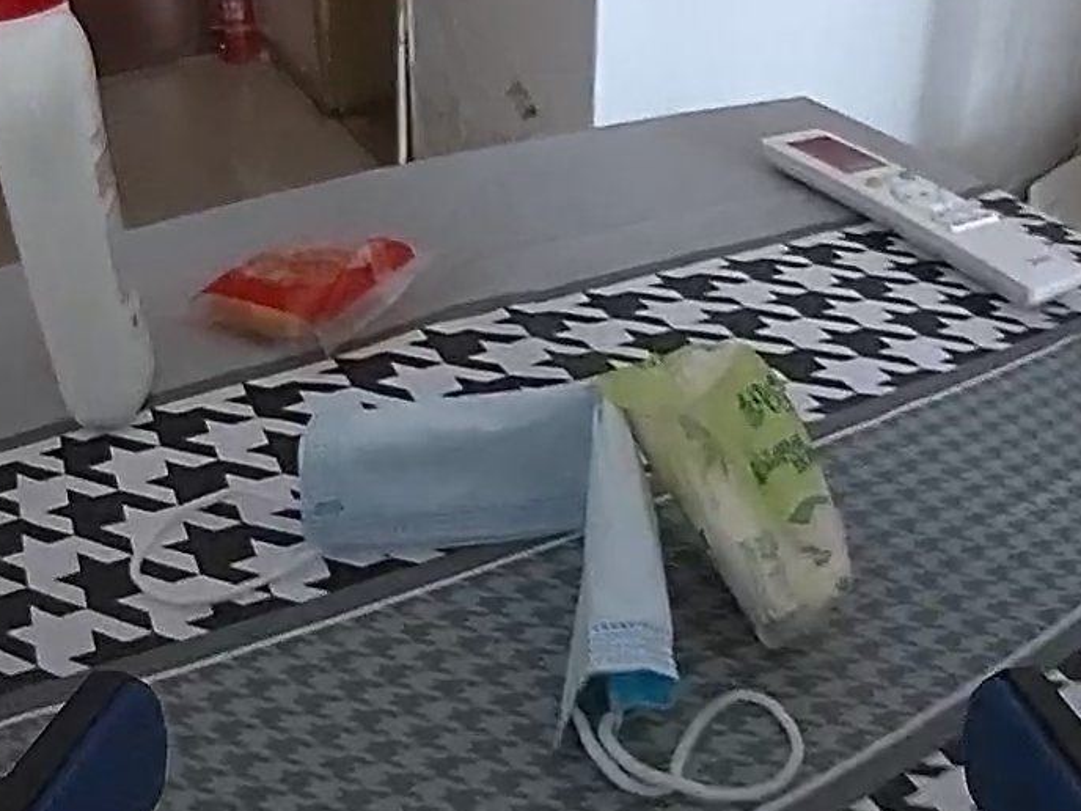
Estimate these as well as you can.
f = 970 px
Which way does the green tissue pack travel if it's shoved inward, toward the photo's middle, left or right?
Left.
If this photo were rotated a quarter turn clockwise, which part would the green tissue pack end up in, bottom or top?
Bottom.
Which way would a fan aimed from the folded blue face mask at the pump bottle at pixel (62, 183) push the air, left or right as seen by the camera?
Left.
Which horizontal direction in the image must a gripper holding the red packet at pixel (305, 285) go to deliver it to the pump bottle at pixel (62, 183), left or right?
Left.
If depth is the z coordinate along the optical axis, pointing away from the lens, is the depth of the red packet at pixel (305, 285) lower than that of the folded blue face mask?
No.
Suppose something hits the red packet at pixel (305, 285) on the side next to the folded blue face mask. Does the red packet at pixel (305, 285) move left or right in the image?
Left.
